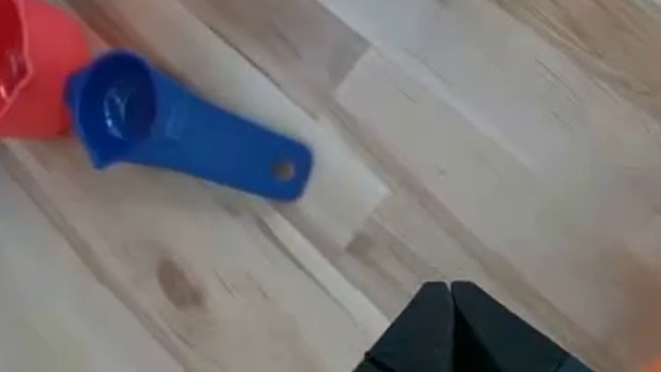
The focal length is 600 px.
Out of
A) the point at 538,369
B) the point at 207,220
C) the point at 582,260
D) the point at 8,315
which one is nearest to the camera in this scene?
the point at 538,369

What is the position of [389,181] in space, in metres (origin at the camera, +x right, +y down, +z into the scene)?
(0.027, -0.002, 0.262)

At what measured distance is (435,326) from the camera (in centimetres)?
8.2

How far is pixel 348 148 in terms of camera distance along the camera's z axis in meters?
0.272

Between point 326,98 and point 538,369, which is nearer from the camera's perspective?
point 538,369

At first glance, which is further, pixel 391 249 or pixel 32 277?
pixel 32 277

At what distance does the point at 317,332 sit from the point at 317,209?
5.6 centimetres

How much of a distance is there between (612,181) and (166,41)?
0.754 feet

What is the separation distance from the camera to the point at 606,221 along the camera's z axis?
0.721 feet

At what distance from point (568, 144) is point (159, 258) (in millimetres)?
208

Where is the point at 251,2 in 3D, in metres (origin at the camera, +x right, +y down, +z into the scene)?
(-0.038, -0.089, 0.300)

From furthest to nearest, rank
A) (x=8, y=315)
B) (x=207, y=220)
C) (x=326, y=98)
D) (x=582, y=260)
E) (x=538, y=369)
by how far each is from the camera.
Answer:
(x=8, y=315) > (x=207, y=220) > (x=326, y=98) > (x=582, y=260) > (x=538, y=369)

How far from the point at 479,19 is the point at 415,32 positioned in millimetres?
29

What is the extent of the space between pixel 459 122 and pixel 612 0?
76mm

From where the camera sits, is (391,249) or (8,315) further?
(8,315)

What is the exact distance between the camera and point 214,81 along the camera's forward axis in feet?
1.006

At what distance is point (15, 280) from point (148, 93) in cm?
14.7

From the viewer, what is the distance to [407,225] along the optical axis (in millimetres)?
256

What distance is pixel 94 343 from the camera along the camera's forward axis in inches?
13.08

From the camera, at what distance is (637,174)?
21.6 cm

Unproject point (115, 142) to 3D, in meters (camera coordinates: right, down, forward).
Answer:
(-0.106, -0.021, 0.312)

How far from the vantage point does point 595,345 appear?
0.219 meters

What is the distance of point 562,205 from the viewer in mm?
228
